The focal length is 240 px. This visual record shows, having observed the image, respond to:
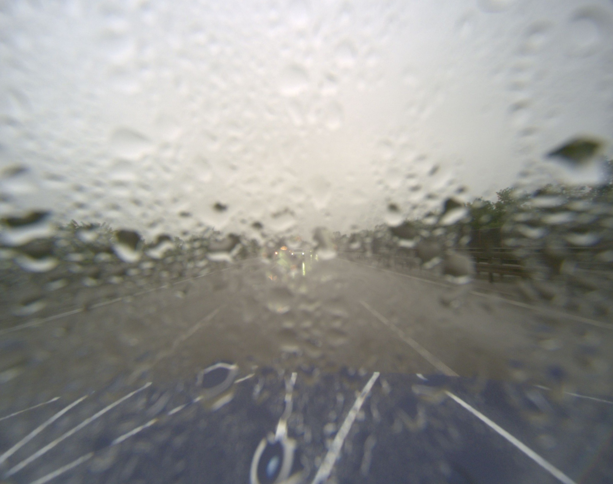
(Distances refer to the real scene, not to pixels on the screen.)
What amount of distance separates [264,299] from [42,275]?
9.05m

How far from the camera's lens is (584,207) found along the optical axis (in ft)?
93.6

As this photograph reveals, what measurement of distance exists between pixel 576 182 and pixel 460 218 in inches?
742

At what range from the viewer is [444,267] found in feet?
38.5

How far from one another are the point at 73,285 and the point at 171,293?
16.3 ft

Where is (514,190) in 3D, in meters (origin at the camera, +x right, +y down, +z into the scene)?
(30.79, -7.57, 38.23)

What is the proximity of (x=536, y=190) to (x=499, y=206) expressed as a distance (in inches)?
229

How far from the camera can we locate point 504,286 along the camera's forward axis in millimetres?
9026

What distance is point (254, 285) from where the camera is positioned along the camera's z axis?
418 inches

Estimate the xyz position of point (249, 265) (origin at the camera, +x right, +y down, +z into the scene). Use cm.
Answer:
(-585, 241, 2397)

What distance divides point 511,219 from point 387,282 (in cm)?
3672

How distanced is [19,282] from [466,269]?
666 inches

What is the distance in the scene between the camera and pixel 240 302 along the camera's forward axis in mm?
7522

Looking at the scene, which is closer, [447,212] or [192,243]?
[192,243]

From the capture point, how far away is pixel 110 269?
1231cm

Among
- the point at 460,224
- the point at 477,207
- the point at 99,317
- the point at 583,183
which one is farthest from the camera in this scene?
the point at 460,224

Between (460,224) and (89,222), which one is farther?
(460,224)

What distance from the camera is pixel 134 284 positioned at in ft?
40.0

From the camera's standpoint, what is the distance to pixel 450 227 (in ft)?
158

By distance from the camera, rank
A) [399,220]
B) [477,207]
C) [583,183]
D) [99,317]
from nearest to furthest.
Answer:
1. [99,317]
2. [583,183]
3. [477,207]
4. [399,220]

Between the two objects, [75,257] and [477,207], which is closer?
[75,257]

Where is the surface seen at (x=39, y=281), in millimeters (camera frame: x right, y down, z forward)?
(-10346, 1521, 8808)

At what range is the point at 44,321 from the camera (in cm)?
568
